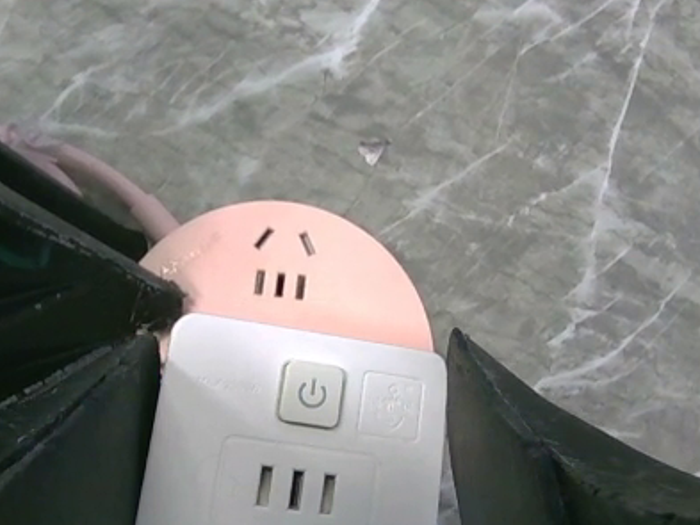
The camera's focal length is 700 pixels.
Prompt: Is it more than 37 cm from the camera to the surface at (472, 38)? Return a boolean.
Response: False

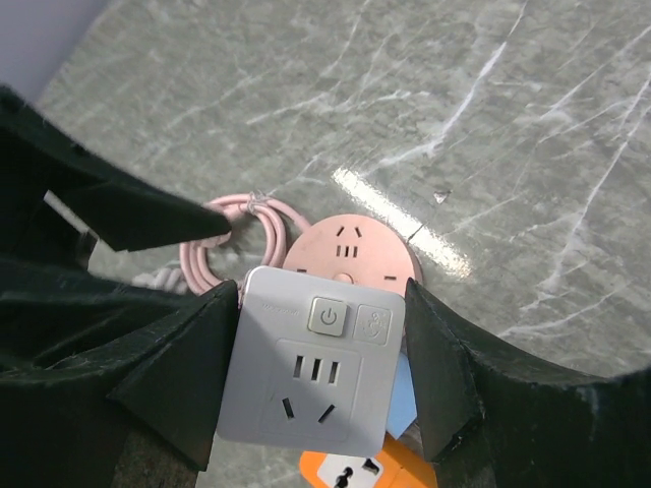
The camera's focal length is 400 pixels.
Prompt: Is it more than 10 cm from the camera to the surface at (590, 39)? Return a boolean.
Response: True

